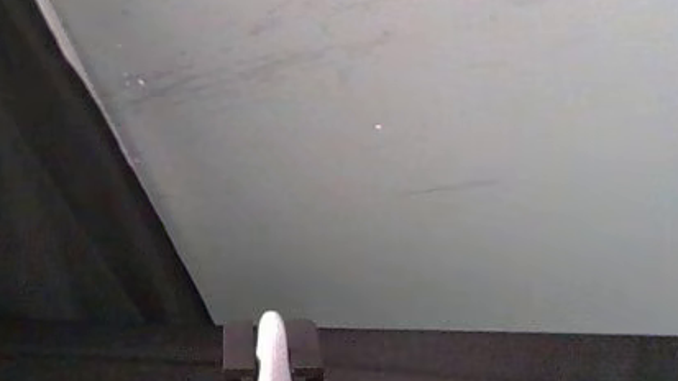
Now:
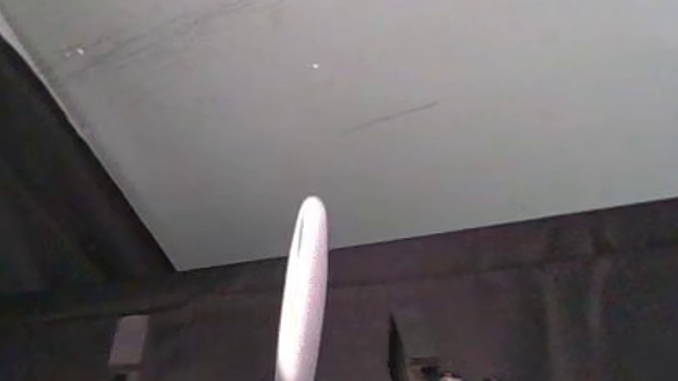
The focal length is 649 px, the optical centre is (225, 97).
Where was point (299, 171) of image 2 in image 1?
[348, 233]
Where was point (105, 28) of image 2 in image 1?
[169, 62]
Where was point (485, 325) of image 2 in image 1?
out of view
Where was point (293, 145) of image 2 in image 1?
[344, 202]
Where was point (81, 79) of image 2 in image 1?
[137, 108]
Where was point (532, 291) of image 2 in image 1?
out of view
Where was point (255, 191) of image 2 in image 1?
[298, 242]
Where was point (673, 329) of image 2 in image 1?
out of view
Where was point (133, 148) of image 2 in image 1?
[180, 183]
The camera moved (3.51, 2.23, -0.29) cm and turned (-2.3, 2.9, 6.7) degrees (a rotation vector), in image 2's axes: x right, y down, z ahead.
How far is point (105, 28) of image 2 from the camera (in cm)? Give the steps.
Match in image 1: (169, 62)
Lens distortion: small
Without the rotation = (169, 62) rotated by (2.3, -2.9, -6.7) degrees = (130, 44)
Parallax in x = 130 - 105 = 25 px
Pixels from centre = 130 - 225 = -95 px
Depth = (focal length × move right - pixels from centre × move ahead) / parallax = (649 × 3.51 - (-95) × (-0.29)) / 25 = (2277.99 - 27.55) / 25 = 2250.44 / 25 = 90.0 cm
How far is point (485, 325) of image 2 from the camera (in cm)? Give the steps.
Match in image 1: out of view, so can't triangulate
Depth by eye ≈ 34.3 cm
